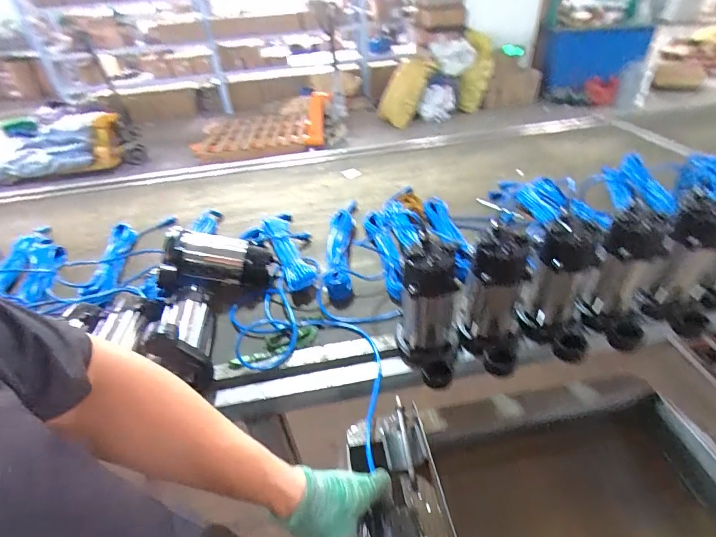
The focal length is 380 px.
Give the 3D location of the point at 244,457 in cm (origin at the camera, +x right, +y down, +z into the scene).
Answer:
(-11.7, 19.4, 39.0)

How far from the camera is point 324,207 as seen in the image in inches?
51.08

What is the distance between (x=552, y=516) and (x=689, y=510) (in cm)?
20.5

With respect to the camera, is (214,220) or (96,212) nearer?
(214,220)

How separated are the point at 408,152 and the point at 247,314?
1070 millimetres

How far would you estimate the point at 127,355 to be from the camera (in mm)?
376

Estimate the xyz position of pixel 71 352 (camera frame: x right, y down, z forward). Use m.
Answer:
(-0.243, 0.071, 0.320)

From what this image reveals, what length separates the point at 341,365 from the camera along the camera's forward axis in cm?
75.9

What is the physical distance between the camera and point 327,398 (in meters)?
0.737

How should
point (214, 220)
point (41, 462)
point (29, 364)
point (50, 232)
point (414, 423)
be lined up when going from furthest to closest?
point (50, 232) > point (214, 220) > point (414, 423) > point (29, 364) > point (41, 462)

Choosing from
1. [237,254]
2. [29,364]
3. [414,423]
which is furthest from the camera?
[237,254]

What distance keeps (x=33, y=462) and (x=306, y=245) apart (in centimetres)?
91.6

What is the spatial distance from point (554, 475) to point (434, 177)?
1006mm

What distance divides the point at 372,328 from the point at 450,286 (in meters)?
0.251

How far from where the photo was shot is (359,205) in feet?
4.120

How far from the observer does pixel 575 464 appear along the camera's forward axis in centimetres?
70.9

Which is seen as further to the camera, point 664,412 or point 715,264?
point 715,264

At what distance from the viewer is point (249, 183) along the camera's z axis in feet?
4.993

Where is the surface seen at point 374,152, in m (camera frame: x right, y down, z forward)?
(0.070, -0.504, 1.652)

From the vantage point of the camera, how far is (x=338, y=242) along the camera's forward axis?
1.023m

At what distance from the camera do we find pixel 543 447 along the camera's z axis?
0.738 meters

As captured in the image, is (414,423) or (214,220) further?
(214,220)

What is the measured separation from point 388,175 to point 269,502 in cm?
124.8
